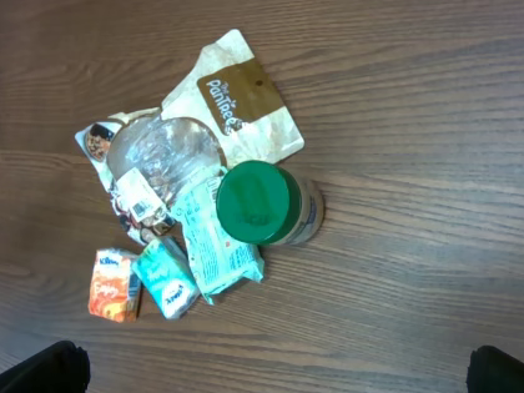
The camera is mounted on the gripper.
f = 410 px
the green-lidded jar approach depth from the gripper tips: 21.3 centimetres.
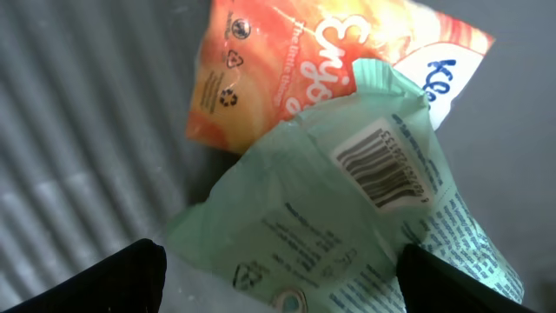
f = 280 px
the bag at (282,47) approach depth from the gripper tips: 3.1 centimetres.
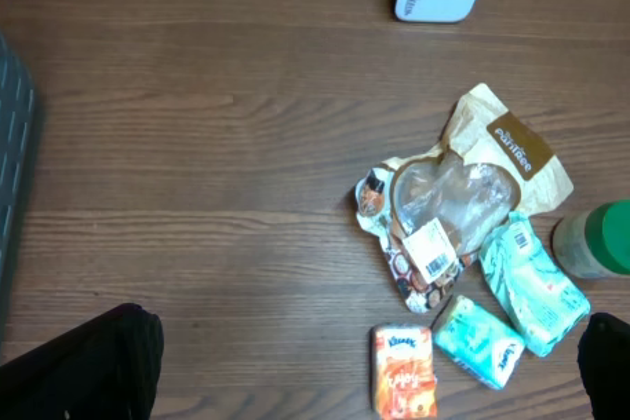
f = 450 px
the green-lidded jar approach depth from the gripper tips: 25.3 centimetres.
